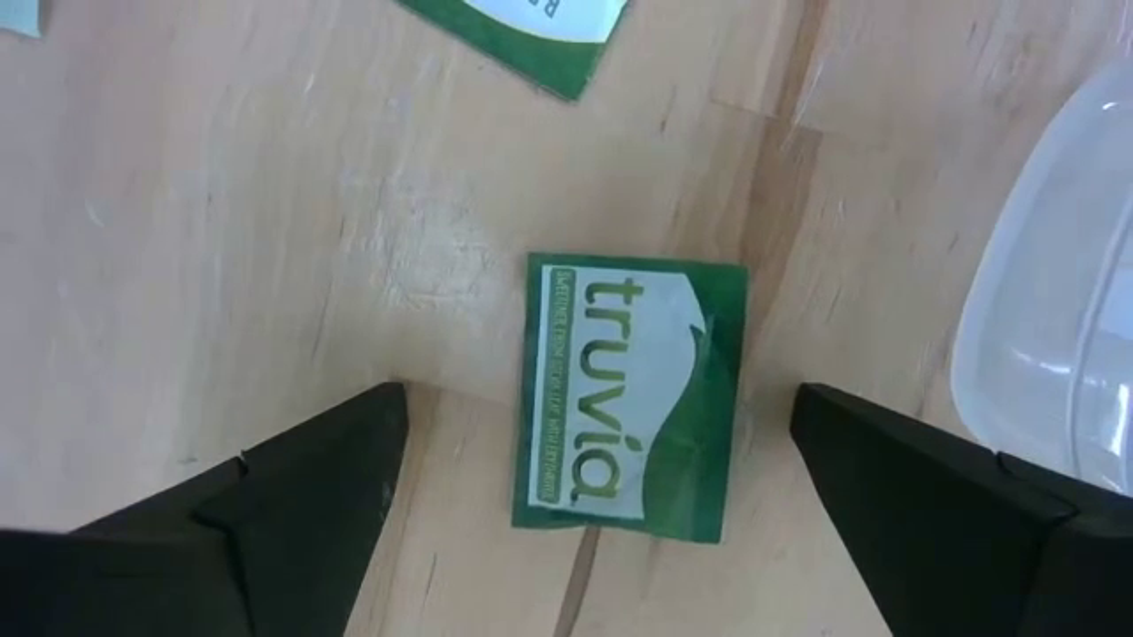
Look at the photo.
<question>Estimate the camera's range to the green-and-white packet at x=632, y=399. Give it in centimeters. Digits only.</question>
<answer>10.7</answer>
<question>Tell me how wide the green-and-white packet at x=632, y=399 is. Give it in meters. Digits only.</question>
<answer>0.040</answer>
